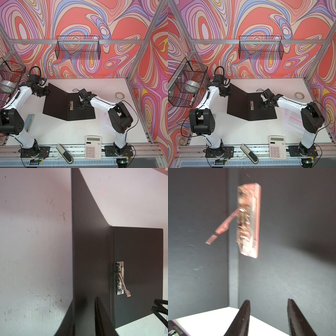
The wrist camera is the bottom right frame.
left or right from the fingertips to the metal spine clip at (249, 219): left
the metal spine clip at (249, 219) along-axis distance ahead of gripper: 3.9 inches
